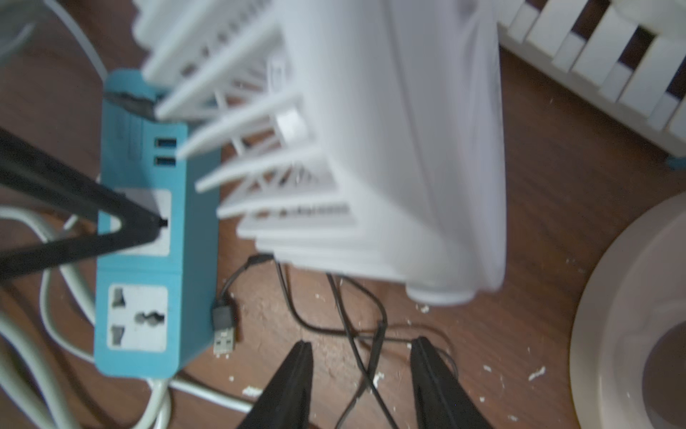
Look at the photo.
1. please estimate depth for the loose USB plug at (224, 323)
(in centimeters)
It's about 15.9 centimeters away.
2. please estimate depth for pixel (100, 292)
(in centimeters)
It's about 13.3 centimeters away.
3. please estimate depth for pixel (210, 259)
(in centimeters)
It's about 15.7 centimeters away.
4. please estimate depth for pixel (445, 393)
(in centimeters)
It's about 6.5 centimeters away.
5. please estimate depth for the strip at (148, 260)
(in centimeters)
It's about 13.3 centimeters away.
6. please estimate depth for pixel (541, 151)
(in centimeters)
It's about 15.3 centimeters away.
